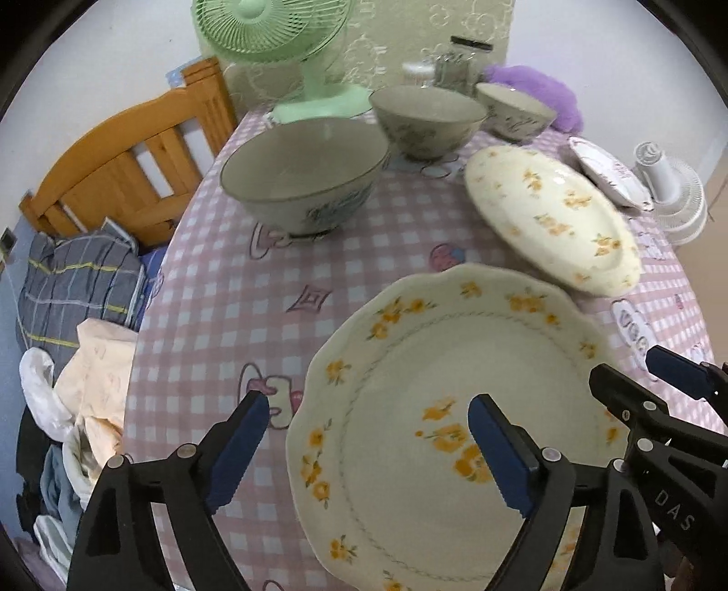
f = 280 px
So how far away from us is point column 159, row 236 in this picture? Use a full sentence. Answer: The distance from the camera to point column 159, row 236 is 670 mm.
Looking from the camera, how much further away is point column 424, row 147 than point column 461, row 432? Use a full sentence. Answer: Relative to point column 461, row 432, point column 424, row 147 is further back by 89 mm.
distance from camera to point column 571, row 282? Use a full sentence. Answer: Point column 571, row 282 lies at roughly 162 mm from the camera.
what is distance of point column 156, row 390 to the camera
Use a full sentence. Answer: The distance between the lens and point column 156, row 390 is 167 mm.
